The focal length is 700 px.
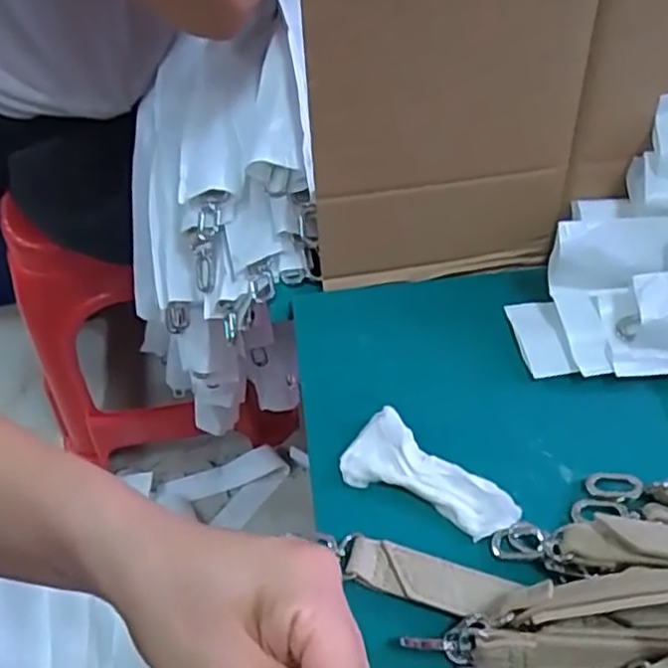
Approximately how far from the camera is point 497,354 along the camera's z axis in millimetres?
445

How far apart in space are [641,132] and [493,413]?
202mm

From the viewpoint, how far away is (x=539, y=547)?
1.194 ft

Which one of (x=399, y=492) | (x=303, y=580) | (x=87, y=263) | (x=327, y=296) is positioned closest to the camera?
(x=303, y=580)

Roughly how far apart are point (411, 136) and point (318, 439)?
19.0cm

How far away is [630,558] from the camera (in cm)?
33.3

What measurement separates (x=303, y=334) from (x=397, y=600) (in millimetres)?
184

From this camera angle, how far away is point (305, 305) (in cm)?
48.6

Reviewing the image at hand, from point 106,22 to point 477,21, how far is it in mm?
393

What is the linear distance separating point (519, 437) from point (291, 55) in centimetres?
30.0

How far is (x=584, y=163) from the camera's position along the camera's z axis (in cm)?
45.6

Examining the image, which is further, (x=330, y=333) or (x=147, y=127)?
(x=147, y=127)

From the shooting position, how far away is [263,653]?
0.233 m

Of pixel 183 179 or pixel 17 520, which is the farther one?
pixel 183 179

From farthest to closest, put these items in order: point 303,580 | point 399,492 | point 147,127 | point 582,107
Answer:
point 147,127, point 582,107, point 399,492, point 303,580

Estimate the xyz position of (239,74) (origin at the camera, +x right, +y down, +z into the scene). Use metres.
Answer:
(-0.074, -0.204, 0.552)

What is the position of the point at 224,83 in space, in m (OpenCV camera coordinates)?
(-0.088, -0.201, 0.565)

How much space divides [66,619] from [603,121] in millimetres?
488

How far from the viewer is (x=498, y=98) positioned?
417mm

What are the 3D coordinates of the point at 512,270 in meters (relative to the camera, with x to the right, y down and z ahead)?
(0.126, -0.045, 0.496)

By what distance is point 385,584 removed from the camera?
359 millimetres

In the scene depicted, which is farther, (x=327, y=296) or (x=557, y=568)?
(x=327, y=296)

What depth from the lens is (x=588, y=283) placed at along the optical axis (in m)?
0.446
